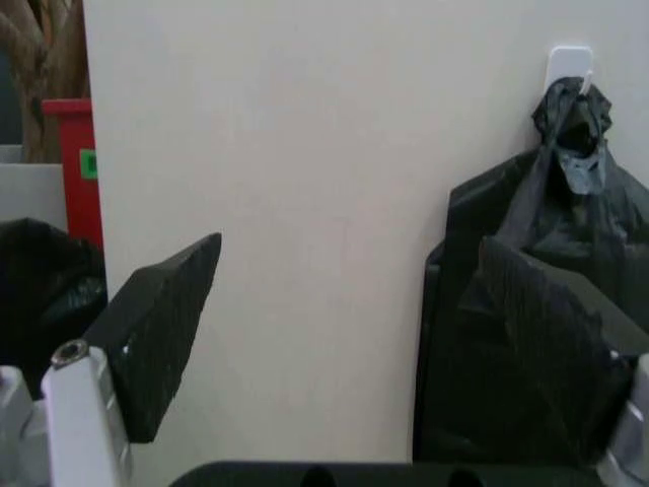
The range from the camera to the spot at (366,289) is 46 cm.
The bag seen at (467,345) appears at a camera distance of 44 cm.
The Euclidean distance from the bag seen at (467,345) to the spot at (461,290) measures 6 cm.
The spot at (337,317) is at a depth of 47 cm.
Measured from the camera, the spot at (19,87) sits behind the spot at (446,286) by 30 cm.
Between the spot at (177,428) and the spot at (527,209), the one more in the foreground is the spot at (527,209).
